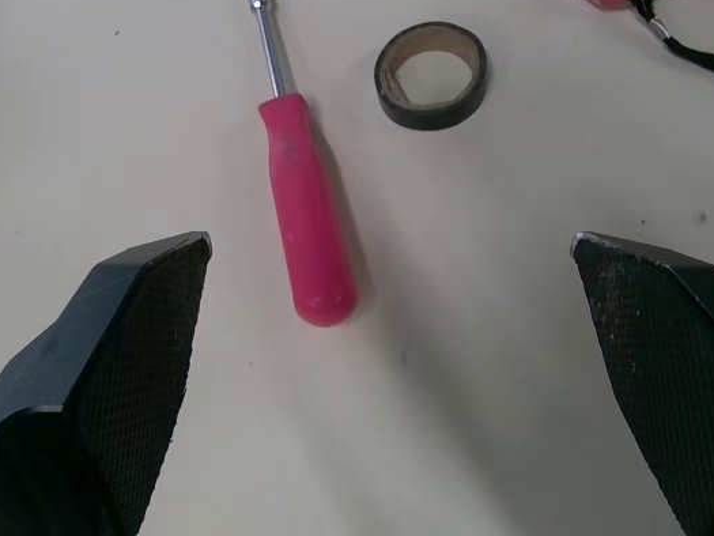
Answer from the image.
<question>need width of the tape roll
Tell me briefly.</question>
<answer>42 mm</answer>
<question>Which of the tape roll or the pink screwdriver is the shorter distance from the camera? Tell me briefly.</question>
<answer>The pink screwdriver is closer to the camera.</answer>
